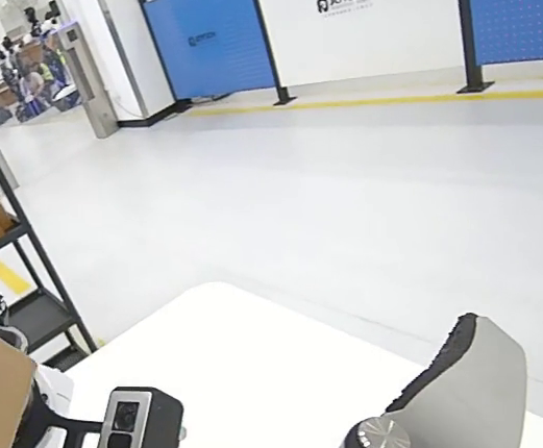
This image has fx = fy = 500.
Point (356, 122) and point (311, 415) differ in depth, and the closer of them is point (311, 415).
Between point (63, 92) and point (495, 258), the one closer to the camera is point (495, 258).
Behind point (89, 291), at a greater camera distance, sits point (109, 241), by 0.46 metres.
